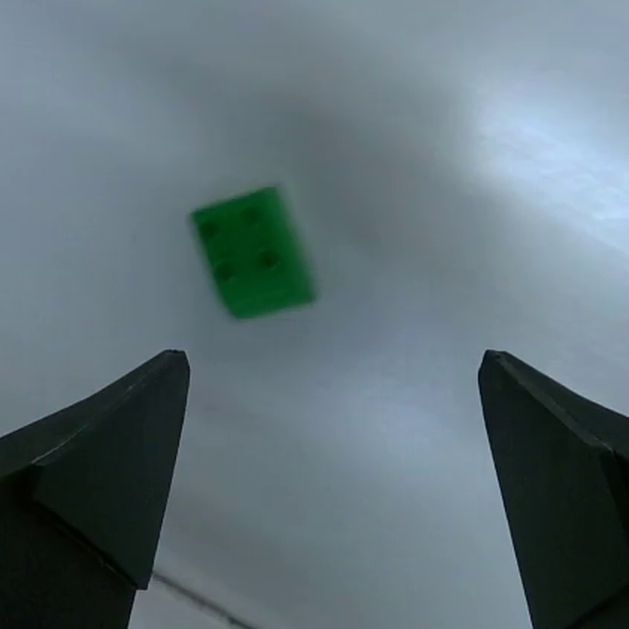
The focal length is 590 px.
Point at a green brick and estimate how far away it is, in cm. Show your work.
Position in the image: (245, 232)
Opposite edges: (234, 199), (273, 311)
Apparent size = sqrt((273 - 234)^2 + (311 - 199)^2) = 119 px
Physical size ≈ 4.4 cm
Distance from the camera = focal length * physical size / apparent size = 590 * 4.4 / 119 = 21.8 cm
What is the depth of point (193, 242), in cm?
23.1
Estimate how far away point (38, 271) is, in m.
0.24
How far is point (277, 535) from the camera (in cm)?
25.7
